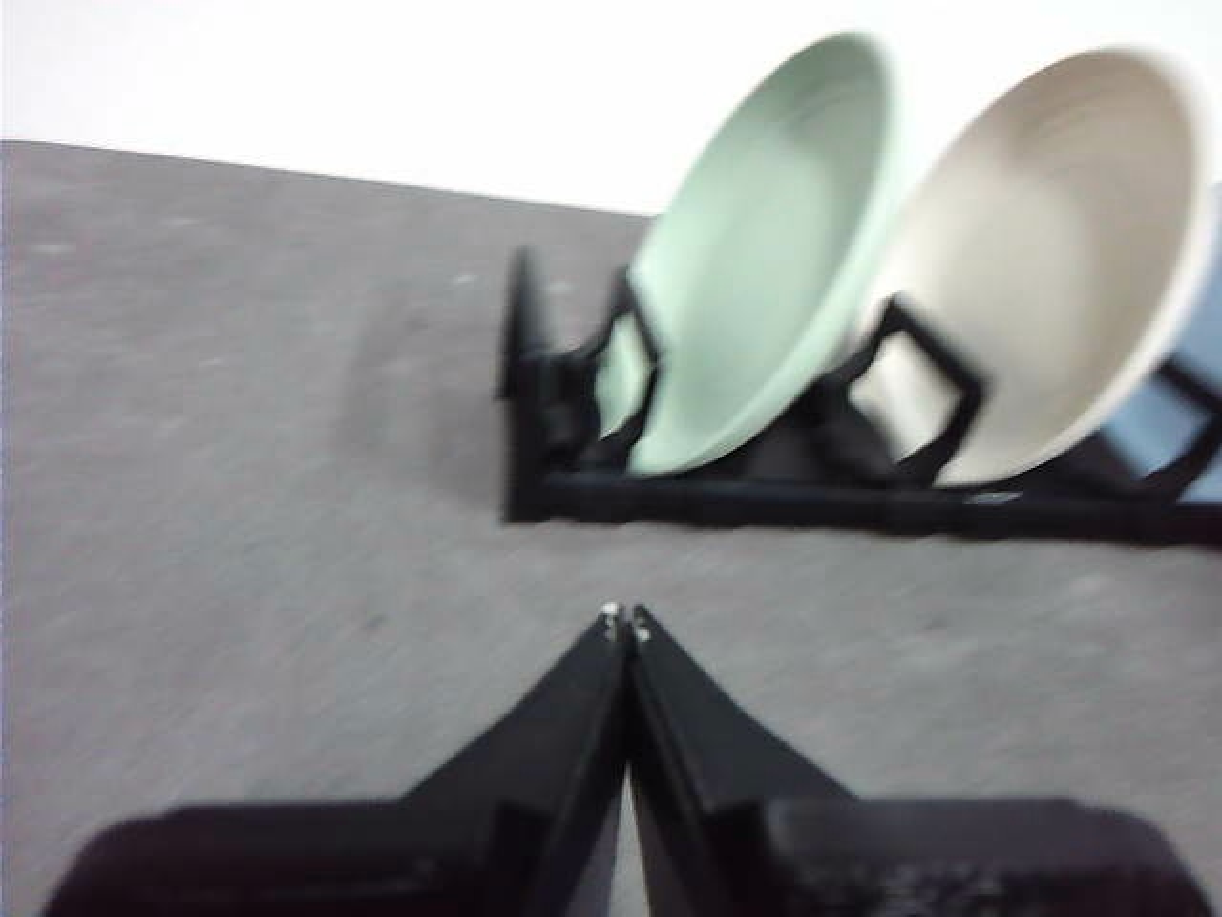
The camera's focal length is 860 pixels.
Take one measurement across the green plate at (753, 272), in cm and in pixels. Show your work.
Physical span ~ 18.7 cm
Opposite edges: (645, 473), (876, 46)
Span in pixels = sqrt((876 - 645)**2 + (473 - 46)**2) = 485 px
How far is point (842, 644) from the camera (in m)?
0.330
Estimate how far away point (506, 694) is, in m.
0.283
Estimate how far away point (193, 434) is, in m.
0.373
